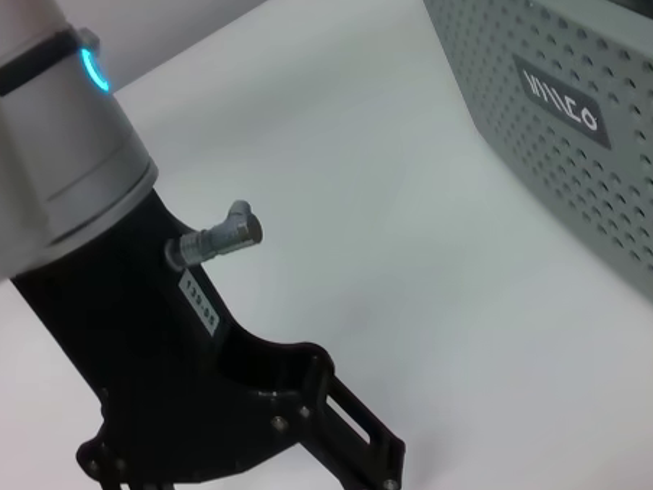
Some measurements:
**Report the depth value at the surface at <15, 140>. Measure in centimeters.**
Approximately 20.8 cm.

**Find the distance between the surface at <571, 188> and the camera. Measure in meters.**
I'd estimate 0.351 m.

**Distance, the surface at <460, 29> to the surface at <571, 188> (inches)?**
Somewhere around 3.4 in.

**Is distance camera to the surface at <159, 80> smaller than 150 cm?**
yes

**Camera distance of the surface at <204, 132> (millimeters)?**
Looks like 602 mm.

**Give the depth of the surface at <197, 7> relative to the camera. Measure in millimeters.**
About 725 mm from the camera.

